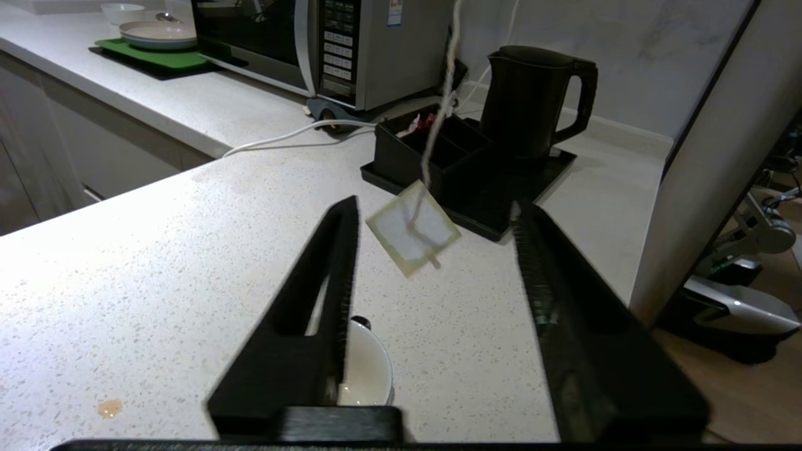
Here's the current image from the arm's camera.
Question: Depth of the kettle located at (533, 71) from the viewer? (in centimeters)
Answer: 59.9 centimeters

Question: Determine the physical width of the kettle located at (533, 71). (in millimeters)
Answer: 178 millimeters

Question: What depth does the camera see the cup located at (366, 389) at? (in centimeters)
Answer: 24.4 centimeters

